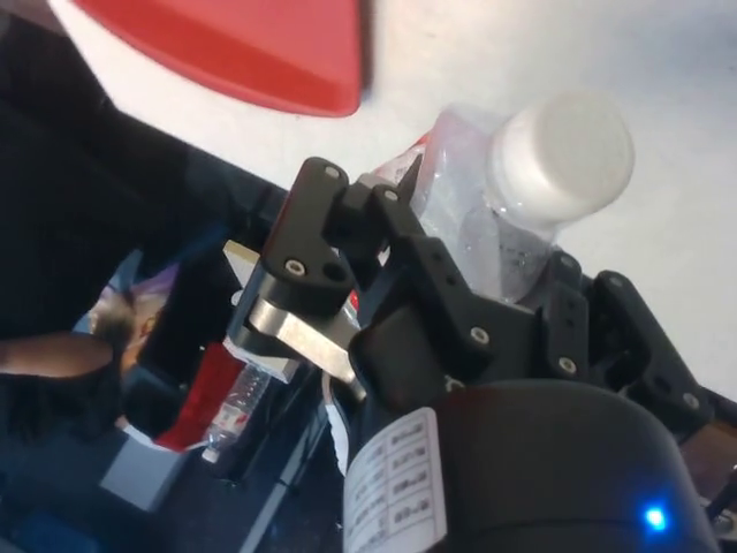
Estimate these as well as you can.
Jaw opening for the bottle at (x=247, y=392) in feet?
0.2 feet
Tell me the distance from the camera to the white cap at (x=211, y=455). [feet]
5.1 feet
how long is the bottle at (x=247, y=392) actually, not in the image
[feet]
0.7 feet
